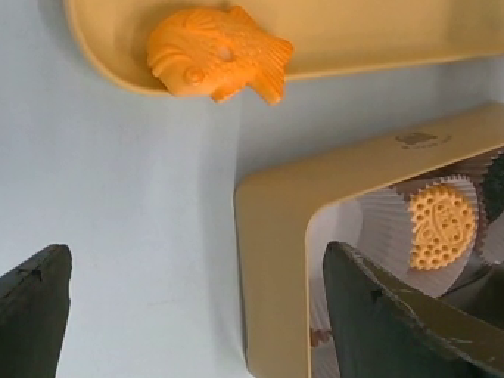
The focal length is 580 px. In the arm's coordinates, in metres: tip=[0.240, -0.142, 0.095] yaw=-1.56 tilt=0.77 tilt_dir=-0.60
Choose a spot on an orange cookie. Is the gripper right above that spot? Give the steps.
Orange cookie: at (442, 223)
Where the gripper would land: (89, 180)
Error right in the picture ≈ 0.178 m
Error up in the picture ≈ -0.041 m
Picture right, in the arm's axes = (cos(yaw), sin(yaw)) = (cos(-1.56), sin(-1.56)) = (0.011, -1.000)
Picture up, in the arm's axes = (-sin(yaw), cos(yaw)) = (1.000, 0.011)
Move = error right × picture right + error up × picture up = 0.178 × (0.011, -1.000) + (-0.041) × (1.000, 0.011) = (-0.039, -0.178) m
Target = tip + move = (0.240, -0.142) + (-0.039, -0.178) = (0.201, -0.320) m
Distance to move = √((-0.039)² + (-0.178)²) = 0.182 m
Lined up (within 0.02 m)? 0.182 ≥ 0.02, so no
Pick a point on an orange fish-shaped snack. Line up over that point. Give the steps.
Orange fish-shaped snack: at (218, 55)
Where the gripper would land: (89, 180)
Error right in the picture ≈ 0.042 m
Error up in the picture ≈ 0.048 m
Picture right, in the arm's axes = (cos(yaw), sin(yaw)) = (cos(-1.56), sin(-1.56)) = (0.011, -1.000)
Picture up, in the arm's axes = (-sin(yaw), cos(yaw)) = (1.000, 0.011)
Move = error right × picture right + error up × picture up = 0.042 × (0.011, -1.000) + 0.048 × (1.000, 0.011) = (0.048, -0.041) m
Target = tip + move = (0.240, -0.142) + (0.048, -0.041) = (0.288, -0.183) m
Distance to move = √(0.048² + (-0.041)²) = 0.063 m
Lined up to begin with (within 0.02 m)? 0.063 ≥ 0.02, so no
